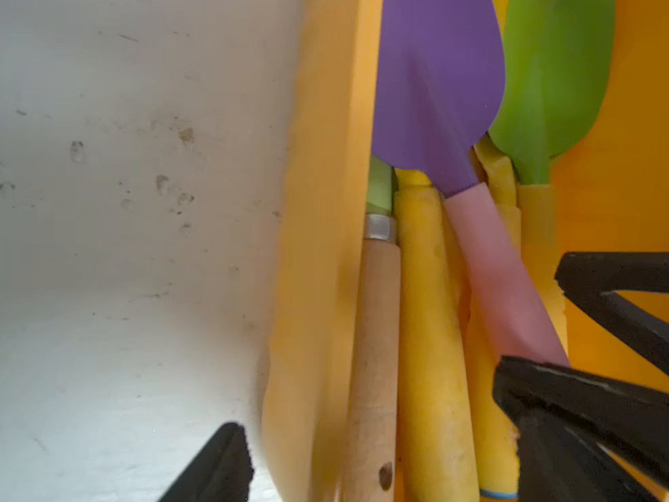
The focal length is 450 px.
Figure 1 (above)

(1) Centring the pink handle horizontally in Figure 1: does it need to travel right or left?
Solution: left
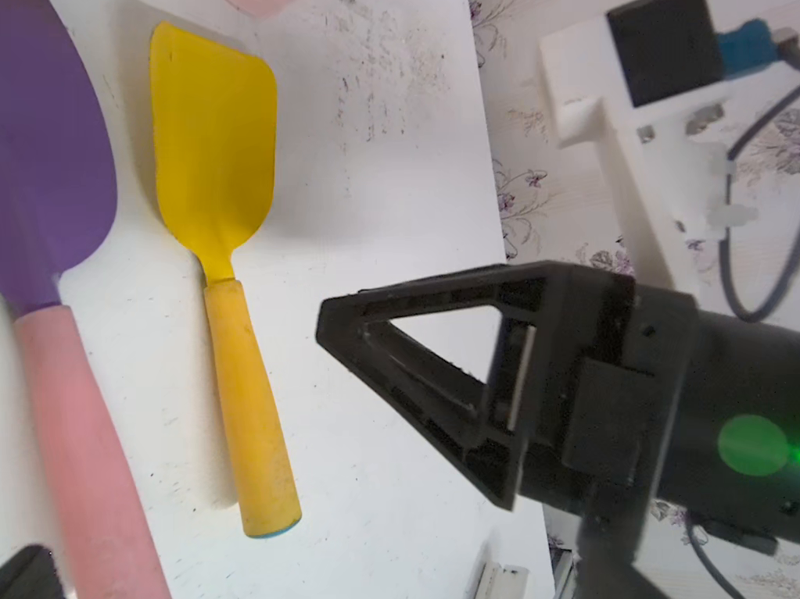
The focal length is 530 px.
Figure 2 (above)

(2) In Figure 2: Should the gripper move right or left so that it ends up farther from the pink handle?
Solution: right
